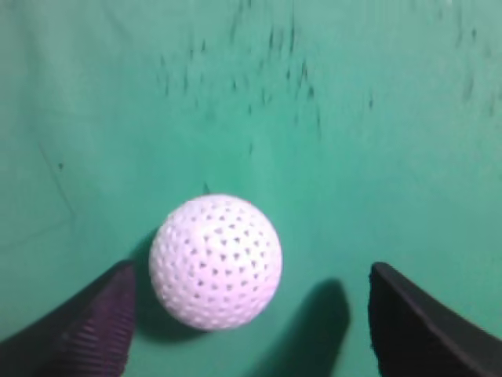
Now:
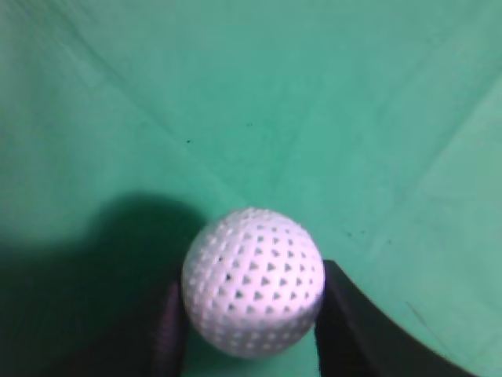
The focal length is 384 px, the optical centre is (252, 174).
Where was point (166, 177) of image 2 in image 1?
out of view
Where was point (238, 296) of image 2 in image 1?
moved
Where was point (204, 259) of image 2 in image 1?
moved
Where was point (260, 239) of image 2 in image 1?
moved
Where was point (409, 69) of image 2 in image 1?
out of view
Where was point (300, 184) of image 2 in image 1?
out of view
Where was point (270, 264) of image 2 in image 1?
moved
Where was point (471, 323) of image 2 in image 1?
out of view
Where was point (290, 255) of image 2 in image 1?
moved
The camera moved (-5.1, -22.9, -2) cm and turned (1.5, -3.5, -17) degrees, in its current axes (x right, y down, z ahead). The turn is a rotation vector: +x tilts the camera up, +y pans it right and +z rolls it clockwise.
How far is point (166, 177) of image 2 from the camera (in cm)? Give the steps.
In image 1: out of view, so can't triangulate
Depth by eye ≈ 17.6 cm
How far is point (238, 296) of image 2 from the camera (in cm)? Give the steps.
In image 1: it moved, so can't triangulate
Depth by eye ≈ 9.4 cm
